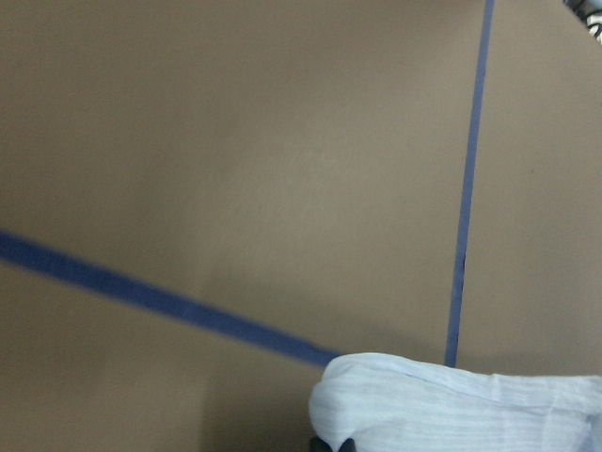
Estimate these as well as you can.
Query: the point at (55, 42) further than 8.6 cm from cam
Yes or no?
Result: yes
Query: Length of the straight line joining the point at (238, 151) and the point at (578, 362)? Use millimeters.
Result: ~322 mm
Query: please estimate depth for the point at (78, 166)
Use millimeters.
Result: 197 mm.
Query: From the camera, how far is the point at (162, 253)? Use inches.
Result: Close to 8.1 in.
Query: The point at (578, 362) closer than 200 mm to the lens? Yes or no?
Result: no
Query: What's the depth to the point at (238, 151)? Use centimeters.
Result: Depth: 24.3 cm.
